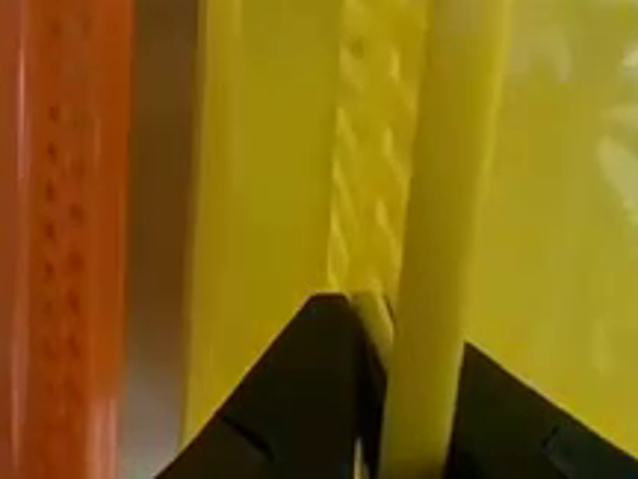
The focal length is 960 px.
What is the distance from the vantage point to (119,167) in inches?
5.37

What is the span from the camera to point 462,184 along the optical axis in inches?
2.61

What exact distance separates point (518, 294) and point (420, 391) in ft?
0.451

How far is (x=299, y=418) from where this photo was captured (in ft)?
0.247

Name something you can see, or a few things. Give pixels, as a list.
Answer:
- yellow basket (270, 13)

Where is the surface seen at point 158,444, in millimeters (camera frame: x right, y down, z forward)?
(-36, 45, 213)

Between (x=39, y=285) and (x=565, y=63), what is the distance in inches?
4.45

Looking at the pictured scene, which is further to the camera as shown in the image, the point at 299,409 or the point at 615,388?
the point at 615,388

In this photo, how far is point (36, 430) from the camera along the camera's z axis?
7.41 inches

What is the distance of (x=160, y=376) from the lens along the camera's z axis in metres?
0.211

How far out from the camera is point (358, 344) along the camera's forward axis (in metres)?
0.092

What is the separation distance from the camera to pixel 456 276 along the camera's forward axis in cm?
6.8

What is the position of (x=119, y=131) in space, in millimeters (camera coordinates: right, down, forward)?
(-28, -15, 136)

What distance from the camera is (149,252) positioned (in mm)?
205

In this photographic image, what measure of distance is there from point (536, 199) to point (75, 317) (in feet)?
0.324

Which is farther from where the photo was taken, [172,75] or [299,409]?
[172,75]
